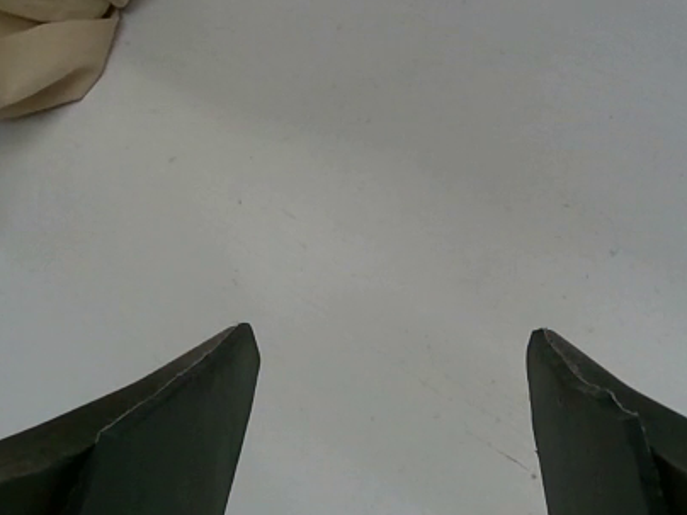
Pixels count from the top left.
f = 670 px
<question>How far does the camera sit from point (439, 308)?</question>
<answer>37.7 cm.</answer>
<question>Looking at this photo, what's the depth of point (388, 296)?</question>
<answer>38.9 cm.</answer>
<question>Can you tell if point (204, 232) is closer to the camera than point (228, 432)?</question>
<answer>No.</answer>
